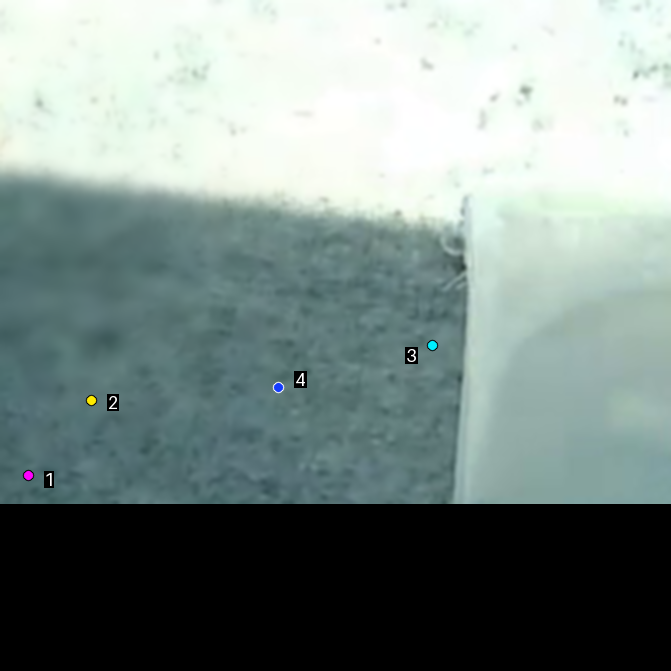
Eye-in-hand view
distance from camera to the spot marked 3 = 11.0 inches
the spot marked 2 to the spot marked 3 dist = 3.4 inches
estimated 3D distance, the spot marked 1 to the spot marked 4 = 2.5 inches
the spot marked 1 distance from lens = 11.2 inches
